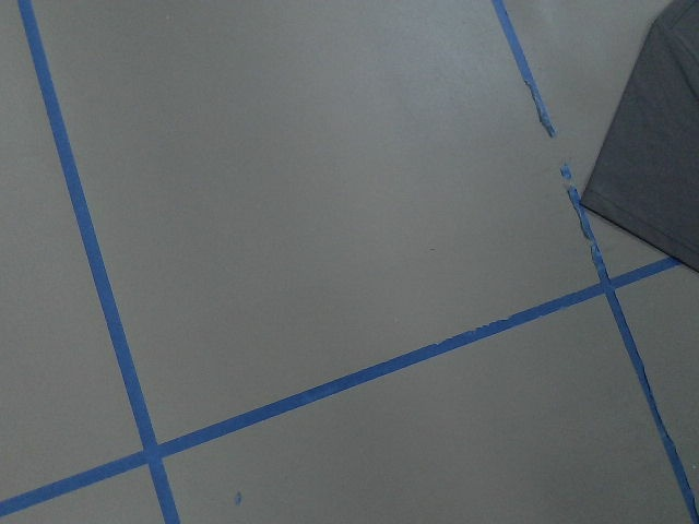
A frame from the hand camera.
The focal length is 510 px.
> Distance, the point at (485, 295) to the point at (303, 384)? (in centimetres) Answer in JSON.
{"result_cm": 17.2}
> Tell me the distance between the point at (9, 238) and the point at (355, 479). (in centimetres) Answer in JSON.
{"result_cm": 32.3}
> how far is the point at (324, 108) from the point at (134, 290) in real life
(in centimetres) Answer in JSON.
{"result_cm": 21.6}
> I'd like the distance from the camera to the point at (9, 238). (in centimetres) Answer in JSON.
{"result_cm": 38.2}
